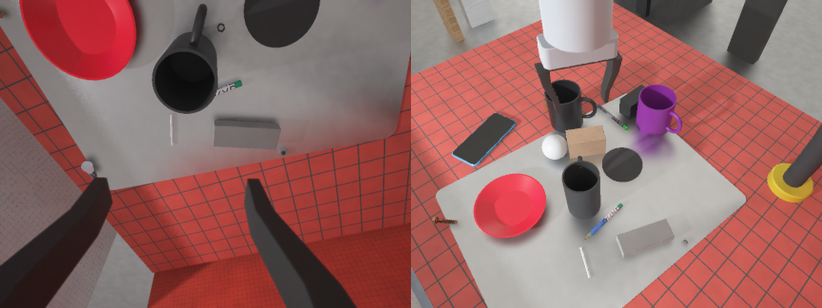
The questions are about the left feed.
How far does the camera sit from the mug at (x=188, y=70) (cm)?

Approximately 35.2 centimetres.

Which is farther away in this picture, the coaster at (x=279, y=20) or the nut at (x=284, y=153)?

The nut lies farther out.

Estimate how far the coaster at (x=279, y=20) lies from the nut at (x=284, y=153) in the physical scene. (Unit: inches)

About 8.2 inches, straight-line.

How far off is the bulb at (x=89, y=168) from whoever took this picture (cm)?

The depth is 44.1 centimetres.

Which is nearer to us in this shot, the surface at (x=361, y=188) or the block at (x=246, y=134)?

The nearer one is the block at (x=246, y=134).

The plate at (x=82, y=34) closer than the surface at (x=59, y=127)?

Yep

